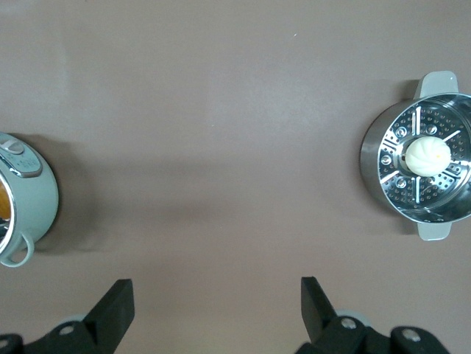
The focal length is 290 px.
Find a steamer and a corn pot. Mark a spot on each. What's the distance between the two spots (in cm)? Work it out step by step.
Steamer: at (419, 166), depth ≈ 54.7 cm
Corn pot: at (26, 200), depth ≈ 49.8 cm
Difference across the image ≈ 72.9 cm
Depth difference = 54.7 - 49.8 = 4.9 cm
Straight-line distance = √(difference across the image² + depth difference²) = √(72.9² + 4.9²) = 73.1 cm
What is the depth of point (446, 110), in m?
0.546
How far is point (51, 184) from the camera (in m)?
0.563
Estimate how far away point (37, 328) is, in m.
0.658
